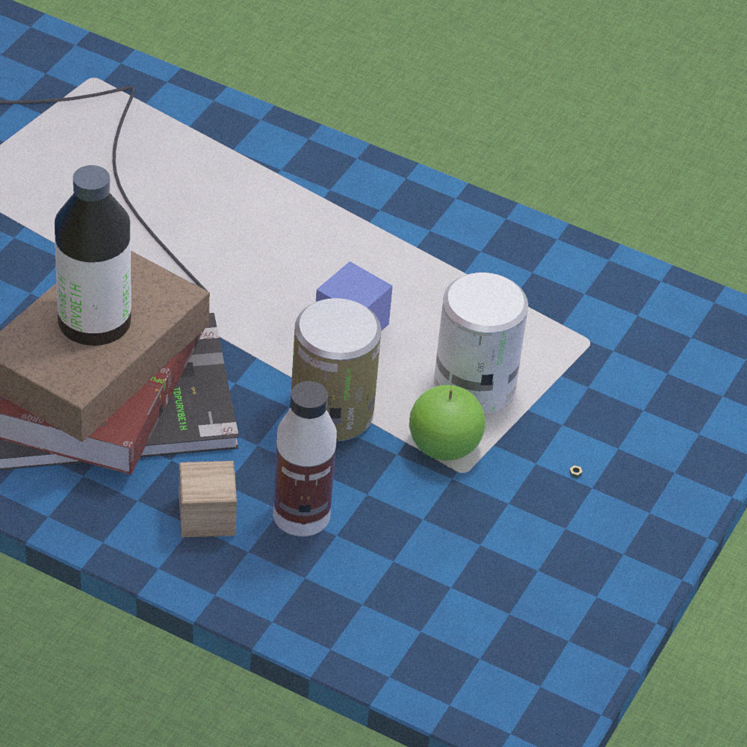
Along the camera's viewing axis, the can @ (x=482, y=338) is 2.17 metres out.
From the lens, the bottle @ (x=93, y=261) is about 2.08 metres away.
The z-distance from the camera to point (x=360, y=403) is 2.18 metres.
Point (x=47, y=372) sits 2.12 metres from the camera.
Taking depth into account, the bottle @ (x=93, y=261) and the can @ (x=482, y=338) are 0.34 metres apart.
